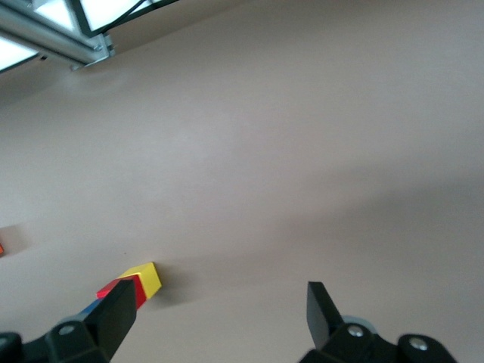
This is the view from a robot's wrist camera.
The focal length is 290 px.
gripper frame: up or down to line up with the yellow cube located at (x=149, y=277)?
down

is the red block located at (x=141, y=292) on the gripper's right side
nope

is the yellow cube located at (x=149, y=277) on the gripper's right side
nope

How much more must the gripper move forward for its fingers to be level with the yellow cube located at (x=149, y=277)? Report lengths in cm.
~33.1 cm

